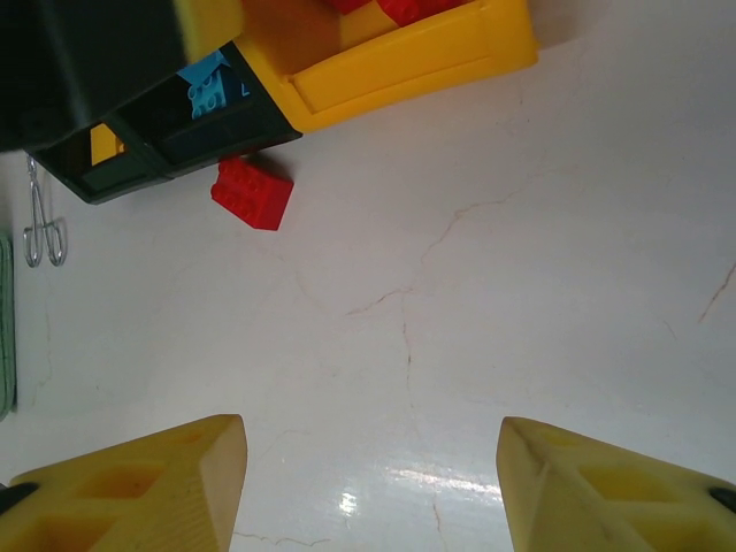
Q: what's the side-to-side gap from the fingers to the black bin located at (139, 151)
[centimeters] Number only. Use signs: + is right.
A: -14.8
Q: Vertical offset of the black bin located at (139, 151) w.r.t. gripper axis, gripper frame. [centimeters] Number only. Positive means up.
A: 1.5
